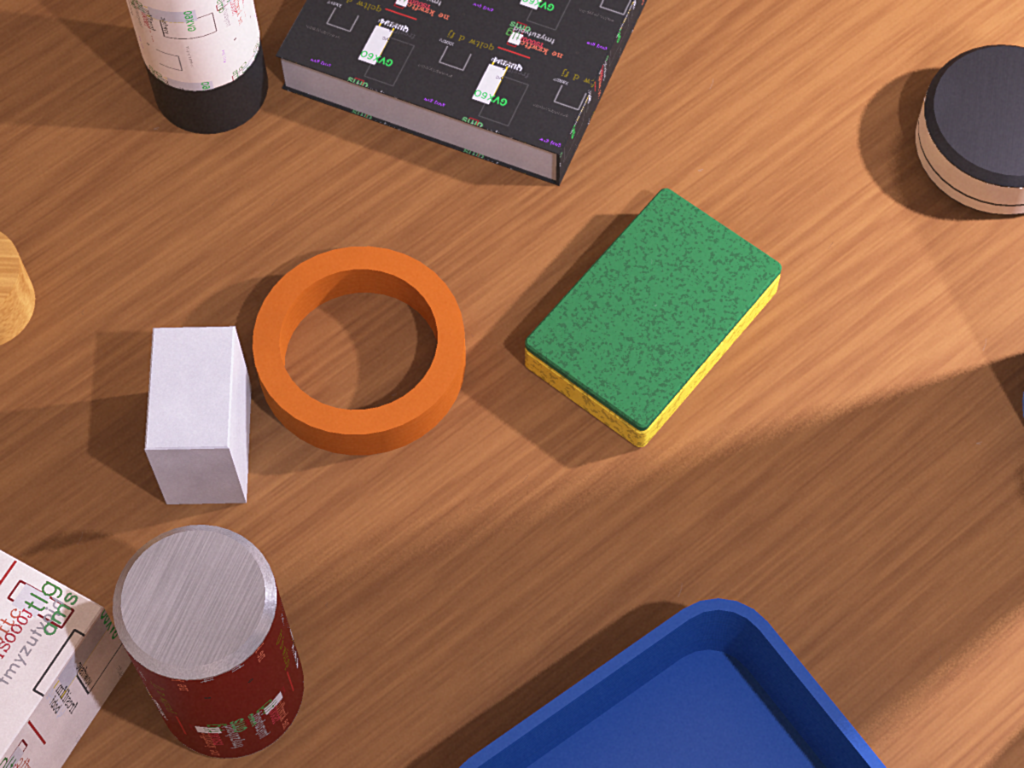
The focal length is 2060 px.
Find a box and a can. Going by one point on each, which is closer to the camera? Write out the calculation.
Box: at (199, 415), depth ≈ 92.4 cm
Can: at (210, 640), depth ≈ 81.7 cm
Comparison: 81.7 < 92.4
Closer to the camera: can
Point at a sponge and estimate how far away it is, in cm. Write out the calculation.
Position in the image: (652, 317)
Opposite edges: (576, 403), (726, 227)
Apparent span = √((726 - 576)² + (403 - 227)²) = 231 px
True span ≈ 11.6 cm
Distance = focal length × true span / apparent span = 2060 × 11.6 / 231 = 103.4 cm
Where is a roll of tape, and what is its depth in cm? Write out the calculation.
Position in the image: (349, 279)
Opposite edges: (256, 368), (463, 333)
Apparent span = √((463 - 256)² + (368 - 333)²) = 210 px
True span ≈ 10.0 cm
Distance = focal length × true span / apparent span = 2060 × 10.0 / 210 = 98.1 cm
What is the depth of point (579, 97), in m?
1.04
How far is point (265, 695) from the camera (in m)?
0.87
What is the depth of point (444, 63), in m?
1.05
